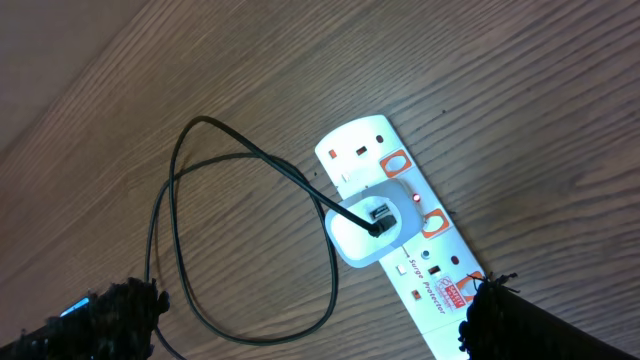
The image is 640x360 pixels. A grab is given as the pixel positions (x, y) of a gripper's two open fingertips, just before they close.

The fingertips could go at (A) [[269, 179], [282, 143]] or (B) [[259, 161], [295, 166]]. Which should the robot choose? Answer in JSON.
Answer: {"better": "A", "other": "finger_hits_object"}

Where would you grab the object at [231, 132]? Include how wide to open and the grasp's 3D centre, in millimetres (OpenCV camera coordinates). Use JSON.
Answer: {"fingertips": [[262, 170], [272, 142]], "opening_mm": 29, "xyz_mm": [-48, -21, 315]}

